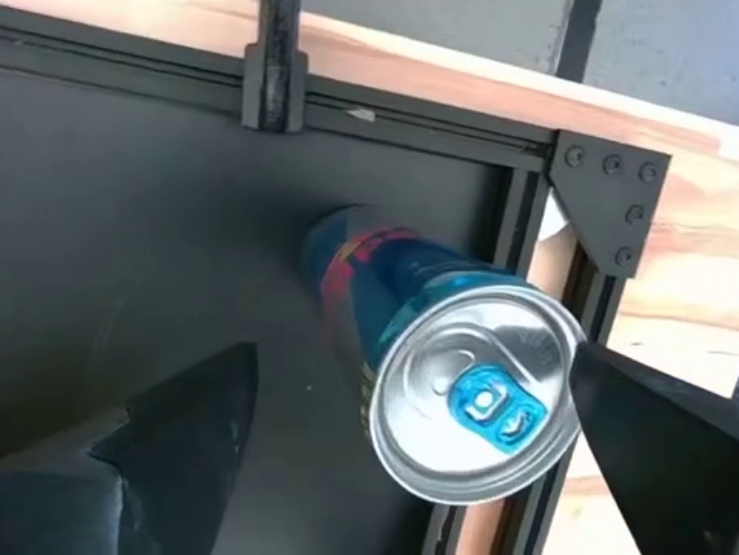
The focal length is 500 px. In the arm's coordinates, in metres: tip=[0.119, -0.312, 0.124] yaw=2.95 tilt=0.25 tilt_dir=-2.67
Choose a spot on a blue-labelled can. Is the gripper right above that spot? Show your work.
Blue-labelled can: at (456, 341)
Spot straight below the gripper: (413, 364)
Offset right in the picture ~ 0.008 m
Offset up in the picture ~ 0.005 m
Picture right, in the arm's axes = (cos(yaw), sin(yaw)) = (cos(2.95), sin(2.95)) = (-0.982, 0.190)
Picture up, in the arm's axes = (-sin(yaw), cos(yaw)) = (-0.190, -0.982)
Move = offset right * picture right + offset up * picture up = 0.008 * (-0.982, 0.190) + 0.005 * (-0.190, -0.982) = (-0.009, -0.003) m
New position = tip + move = (0.119, -0.312) + (-0.009, -0.003) = (0.110, -0.315) m
Length of the move = sqrt((-0.009)**2 + (-0.003)**2) = 0.009 m
Lined up (within 0.02 m)? 0.009 < 0.02, so yes
